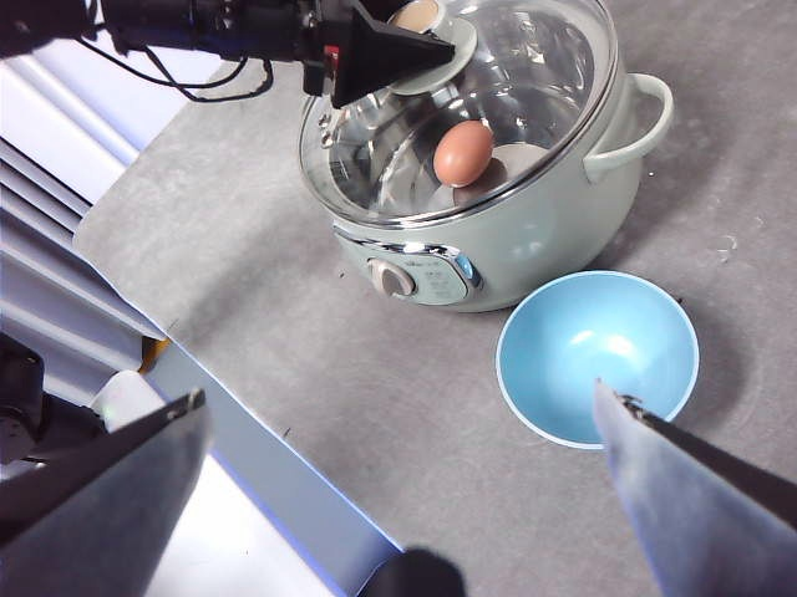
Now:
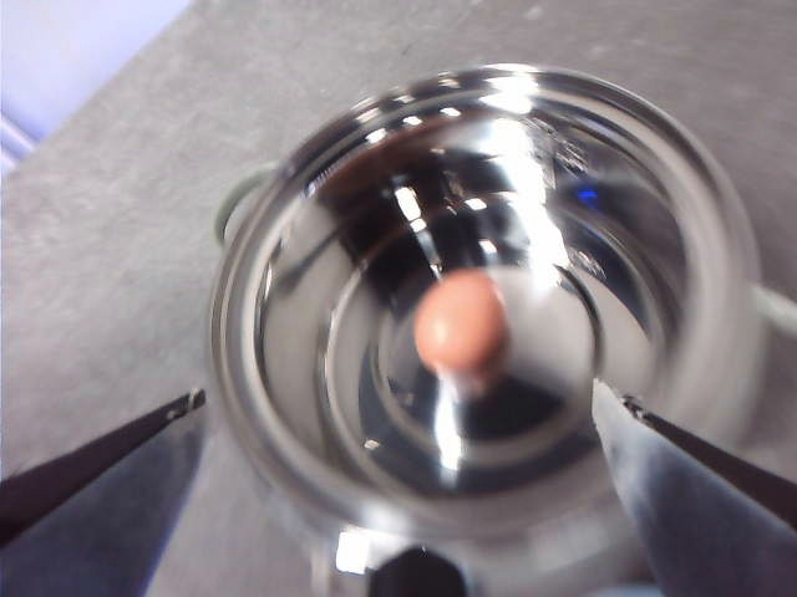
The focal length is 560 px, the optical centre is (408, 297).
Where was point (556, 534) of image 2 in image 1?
[502, 202]
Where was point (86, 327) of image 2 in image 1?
[213, 233]
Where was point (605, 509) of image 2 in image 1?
[530, 186]
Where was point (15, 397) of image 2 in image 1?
[167, 283]
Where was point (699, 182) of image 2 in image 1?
[595, 22]
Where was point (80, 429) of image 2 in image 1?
[215, 293]
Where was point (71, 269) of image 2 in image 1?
[198, 200]
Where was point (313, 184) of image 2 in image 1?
hidden
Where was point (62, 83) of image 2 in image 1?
[164, 106]
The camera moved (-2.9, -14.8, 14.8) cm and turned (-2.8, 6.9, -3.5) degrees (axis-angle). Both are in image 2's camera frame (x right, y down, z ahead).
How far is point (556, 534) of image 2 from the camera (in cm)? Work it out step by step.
Match in image 1: (502, 202)
Lens distortion: small
With the camera's turn undone = (502, 202) rotated by (2.8, -6.9, 3.5) degrees = (441, 179)
Parallax in y = 179 - 534 = -355 px
Pixels from centre = 179 - 297 = -118 px
Depth = (focal length * move down - pixels from centre * move ahead) / parallax = (560 * (-14.8) - (-118) * 14.8) / (-355) = (-8288 - (-1746.4)) / (-355) = -6541.6 / (-355) = 18.4 cm
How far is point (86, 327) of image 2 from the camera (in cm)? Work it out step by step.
Match in image 1: (213, 233)
Lens distortion: small
With the camera's turn undone = (213, 233) rotated by (2.8, -6.9, 3.5) degrees = (137, 186)
Parallax in y = 186 - 327 = -141 px
Pixels from centre = 186 - 297 = -111 px
Depth = (focal length * move down - pixels from centre * move ahead) / parallax = (560 * (-14.8) - (-111) * 14.8) / (-141) = (-8288 - (-1642.8)) / (-141) = -6645.2 / (-141) = 47.1 cm
